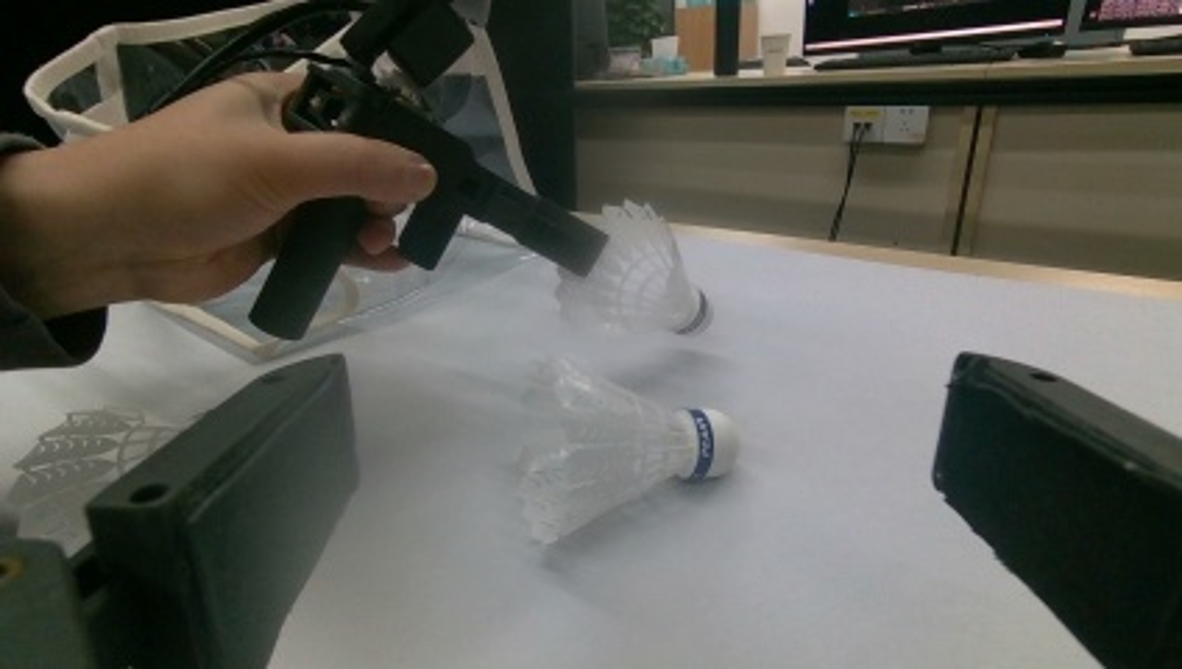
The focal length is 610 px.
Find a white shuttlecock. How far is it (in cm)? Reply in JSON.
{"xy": [634, 296], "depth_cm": 28.3}
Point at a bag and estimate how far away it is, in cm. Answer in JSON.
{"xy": [96, 87], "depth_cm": 35.3}
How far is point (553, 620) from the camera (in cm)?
17.5
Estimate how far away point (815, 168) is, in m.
1.476
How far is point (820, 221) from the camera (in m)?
1.518
